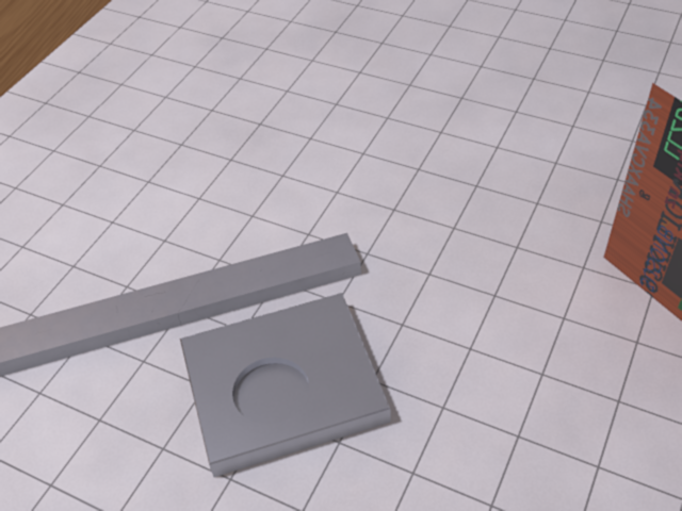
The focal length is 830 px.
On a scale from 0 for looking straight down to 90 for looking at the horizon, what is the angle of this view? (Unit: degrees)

41

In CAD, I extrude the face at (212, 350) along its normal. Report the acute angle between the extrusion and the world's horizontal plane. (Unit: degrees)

90

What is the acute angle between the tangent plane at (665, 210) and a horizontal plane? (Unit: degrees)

90

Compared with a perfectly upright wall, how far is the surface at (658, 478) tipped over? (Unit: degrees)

90

